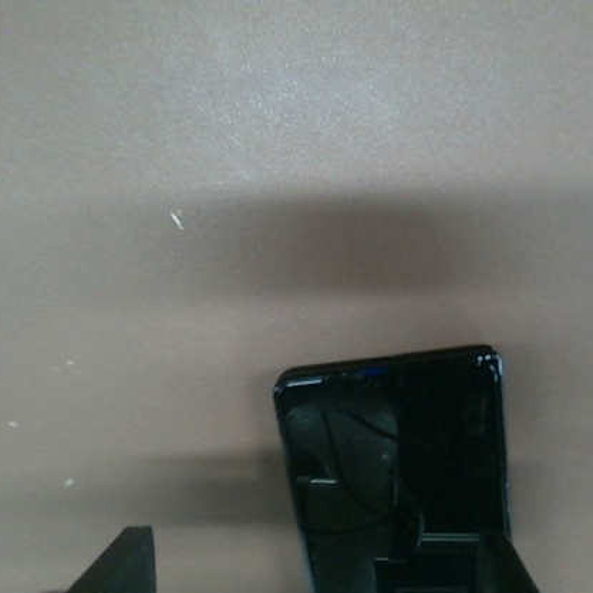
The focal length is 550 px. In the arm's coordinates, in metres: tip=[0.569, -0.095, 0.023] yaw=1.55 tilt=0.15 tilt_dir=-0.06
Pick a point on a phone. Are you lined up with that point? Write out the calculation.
Phone: pixel (393, 440)
Where the gripper would land: (324, 512)
Gap right in the picture ≈ 0.022 m
Gap up in the picture ≈ 0.025 m
Picture right, in the arm's axes = (cos(yaw), sin(yaw)) = (cos(1.55), sin(1.55)) = (0.021, 1.000)
Picture up, in the arm's axes = (-sin(yaw), cos(yaw)) = (-1.000, 0.021)
Move = gap right · picture right + gap up · picture up = 0.022 · (0.021, 1.000) + 0.025 · (-1.000, 0.021) = (-0.025, 0.023) m
Target = tip + move = (0.569, -0.095) + (-0.025, 0.023) = (0.544, -0.072) m
Distance to move = √((-0.025)² + 0.023²) = 0.034 m
Lined up (within 0.02 m)? 0.034 ≥ 0.02, so no
